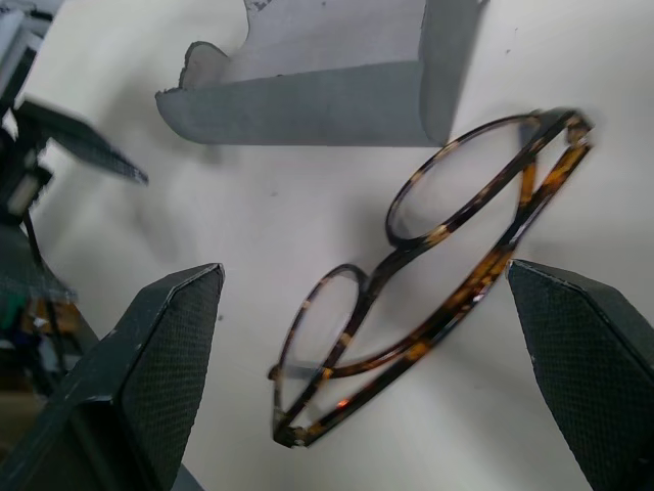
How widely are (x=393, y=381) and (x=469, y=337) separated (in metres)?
0.027

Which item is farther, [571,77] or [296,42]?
[296,42]

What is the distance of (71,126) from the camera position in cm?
18.5

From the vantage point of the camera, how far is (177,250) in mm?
220

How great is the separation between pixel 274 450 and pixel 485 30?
17.1 centimetres

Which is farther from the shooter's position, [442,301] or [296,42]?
[296,42]

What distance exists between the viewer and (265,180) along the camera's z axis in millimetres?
194

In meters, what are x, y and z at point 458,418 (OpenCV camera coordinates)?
(0.039, 0.050, 0.114)

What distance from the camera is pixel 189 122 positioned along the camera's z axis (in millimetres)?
203

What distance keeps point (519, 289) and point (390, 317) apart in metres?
0.050

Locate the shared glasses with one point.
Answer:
(440, 276)

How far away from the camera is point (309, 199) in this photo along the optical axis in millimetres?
173

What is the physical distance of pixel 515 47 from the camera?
136 mm

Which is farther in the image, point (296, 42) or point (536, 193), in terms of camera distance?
point (296, 42)

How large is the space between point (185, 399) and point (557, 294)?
0.075 meters

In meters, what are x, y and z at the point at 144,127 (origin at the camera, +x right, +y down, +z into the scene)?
(-0.122, -0.081, 0.278)

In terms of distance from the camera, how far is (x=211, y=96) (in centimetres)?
18.1

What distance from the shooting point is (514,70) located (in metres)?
0.133
